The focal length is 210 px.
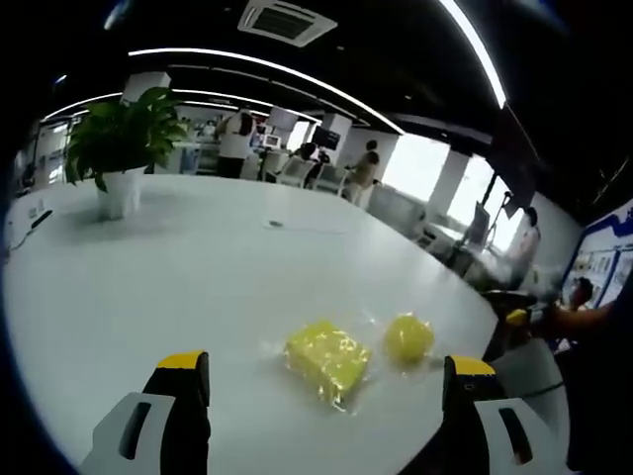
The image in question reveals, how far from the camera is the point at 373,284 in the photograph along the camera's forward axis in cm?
46.9

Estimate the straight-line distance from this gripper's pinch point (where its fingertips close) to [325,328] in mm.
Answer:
138

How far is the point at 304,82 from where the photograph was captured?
3.70 meters

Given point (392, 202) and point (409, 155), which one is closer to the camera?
point (392, 202)

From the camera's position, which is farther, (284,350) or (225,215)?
(225,215)

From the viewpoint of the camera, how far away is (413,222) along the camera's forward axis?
1.60m

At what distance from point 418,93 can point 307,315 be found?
4.12m

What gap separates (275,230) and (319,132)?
3376 mm

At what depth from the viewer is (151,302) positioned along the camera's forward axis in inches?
8.21

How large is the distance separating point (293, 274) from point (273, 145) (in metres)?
3.30

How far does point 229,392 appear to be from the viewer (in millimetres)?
168

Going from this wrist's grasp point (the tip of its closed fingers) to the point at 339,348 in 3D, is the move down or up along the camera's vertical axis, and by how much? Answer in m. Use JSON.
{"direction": "down", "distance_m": 0.058}

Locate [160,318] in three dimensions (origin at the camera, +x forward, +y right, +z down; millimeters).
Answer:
(199, -214, 77)

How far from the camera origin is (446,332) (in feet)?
1.28

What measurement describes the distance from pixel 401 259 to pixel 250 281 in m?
0.51

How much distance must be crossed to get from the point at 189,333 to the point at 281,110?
3476 millimetres

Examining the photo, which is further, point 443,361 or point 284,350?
point 443,361

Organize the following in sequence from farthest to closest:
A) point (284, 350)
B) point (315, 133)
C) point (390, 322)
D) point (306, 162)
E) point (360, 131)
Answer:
1. point (360, 131)
2. point (315, 133)
3. point (306, 162)
4. point (390, 322)
5. point (284, 350)

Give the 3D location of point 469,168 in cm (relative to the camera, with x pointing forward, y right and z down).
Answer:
(354.3, 314.1, -196.9)

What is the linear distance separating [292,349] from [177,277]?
21.5cm

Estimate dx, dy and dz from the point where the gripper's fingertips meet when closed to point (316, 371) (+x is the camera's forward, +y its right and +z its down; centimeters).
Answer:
(7.7, -0.8, 7.1)

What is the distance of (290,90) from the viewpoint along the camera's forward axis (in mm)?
4285

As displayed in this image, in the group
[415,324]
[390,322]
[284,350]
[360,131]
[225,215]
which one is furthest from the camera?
[360,131]

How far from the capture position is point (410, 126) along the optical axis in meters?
4.16

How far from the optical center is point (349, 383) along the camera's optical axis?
198 millimetres

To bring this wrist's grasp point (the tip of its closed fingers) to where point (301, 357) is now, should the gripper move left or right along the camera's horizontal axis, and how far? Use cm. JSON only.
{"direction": "left", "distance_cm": 2.6}

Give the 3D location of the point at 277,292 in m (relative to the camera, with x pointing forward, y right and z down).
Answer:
(0.337, -0.082, 0.057)
